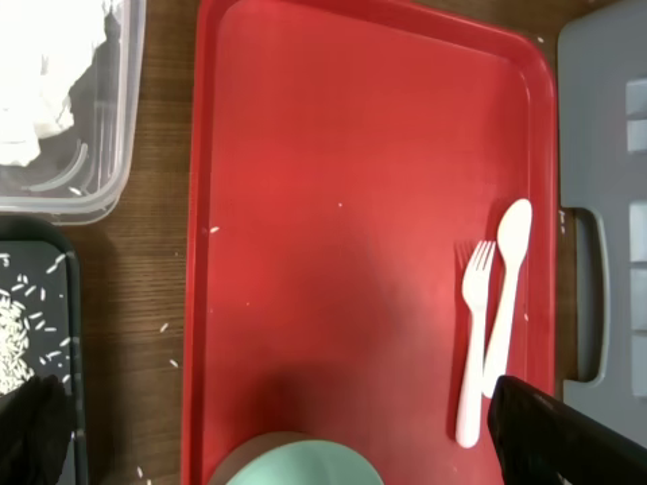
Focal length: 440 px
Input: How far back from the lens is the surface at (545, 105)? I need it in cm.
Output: 38.6 cm.
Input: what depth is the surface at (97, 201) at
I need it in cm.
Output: 23.5 cm.
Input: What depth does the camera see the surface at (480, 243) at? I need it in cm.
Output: 35.9 cm.
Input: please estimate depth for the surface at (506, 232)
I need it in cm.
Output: 36.2 cm.
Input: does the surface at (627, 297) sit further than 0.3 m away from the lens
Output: Yes.
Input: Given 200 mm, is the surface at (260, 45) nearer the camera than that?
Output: No.
